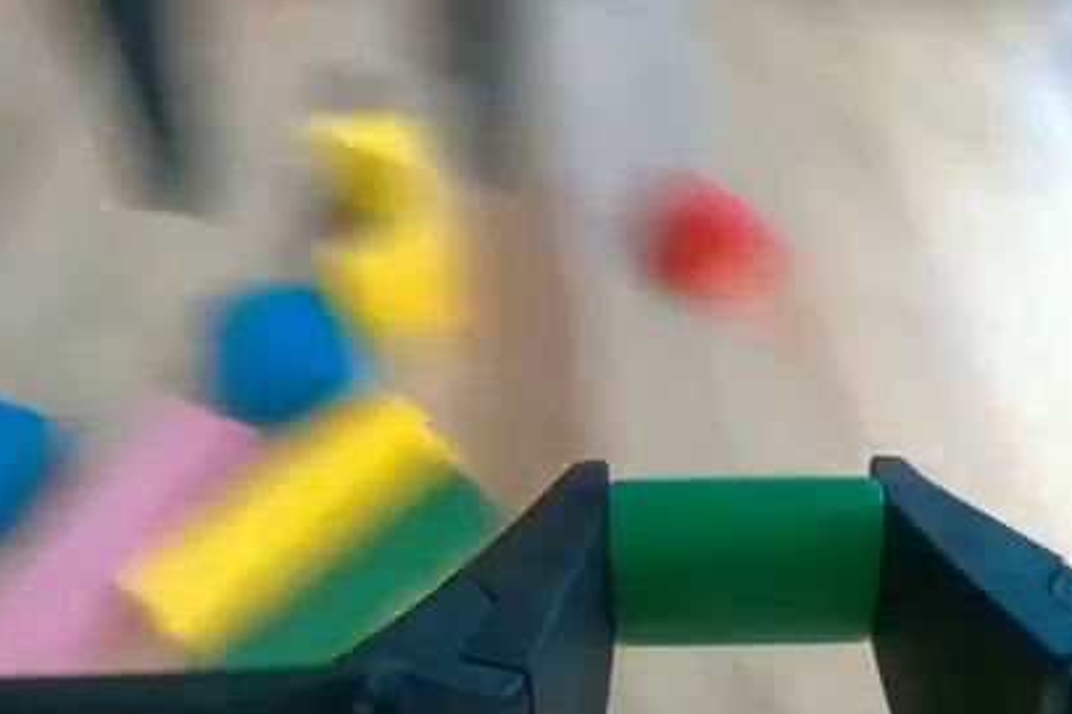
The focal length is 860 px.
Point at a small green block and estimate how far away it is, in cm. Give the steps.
Location: (744, 562)
Endpoints: (745, 477), (748, 643)
Size in pixels = √((748 − 745)² + (643 − 477)²) = 166 px
Actual size ≈ 1.9 cm
Distance from the camera = focal length × actual size / size in pixels = 860 × 1.9 / 166 = 9.8 cm
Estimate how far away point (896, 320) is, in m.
0.287
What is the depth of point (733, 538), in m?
0.093
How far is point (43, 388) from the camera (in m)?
0.233
